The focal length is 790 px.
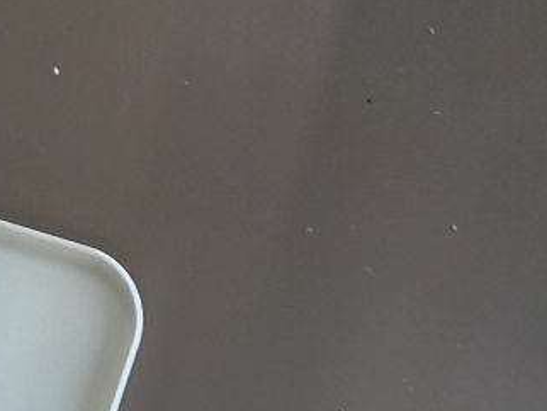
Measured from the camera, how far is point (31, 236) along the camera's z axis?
358 mm

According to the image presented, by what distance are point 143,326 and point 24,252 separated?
0.216 feet

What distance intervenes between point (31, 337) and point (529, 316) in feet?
0.73

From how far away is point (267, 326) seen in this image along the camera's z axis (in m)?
0.35

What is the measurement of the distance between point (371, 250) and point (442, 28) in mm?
108

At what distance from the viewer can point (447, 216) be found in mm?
358

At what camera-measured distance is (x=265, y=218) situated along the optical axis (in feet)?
1.18

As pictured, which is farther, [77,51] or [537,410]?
[77,51]

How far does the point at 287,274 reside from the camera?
356mm

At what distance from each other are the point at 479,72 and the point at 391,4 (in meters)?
0.05

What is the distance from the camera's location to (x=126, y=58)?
0.37m

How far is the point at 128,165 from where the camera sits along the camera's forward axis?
36.5 cm

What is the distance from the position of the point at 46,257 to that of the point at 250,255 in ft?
0.31

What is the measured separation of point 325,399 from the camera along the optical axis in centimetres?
34.8

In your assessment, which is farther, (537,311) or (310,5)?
(310,5)

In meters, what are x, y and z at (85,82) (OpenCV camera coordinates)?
(-0.089, -0.059, 0.372)

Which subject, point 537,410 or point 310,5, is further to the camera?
point 310,5

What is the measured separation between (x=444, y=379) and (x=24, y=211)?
0.677 ft

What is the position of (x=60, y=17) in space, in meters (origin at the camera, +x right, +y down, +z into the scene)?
(-0.103, -0.090, 0.376)

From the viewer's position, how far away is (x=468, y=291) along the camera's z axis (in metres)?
0.35

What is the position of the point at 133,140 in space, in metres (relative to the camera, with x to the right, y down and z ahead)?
(-0.066, -0.031, 0.367)
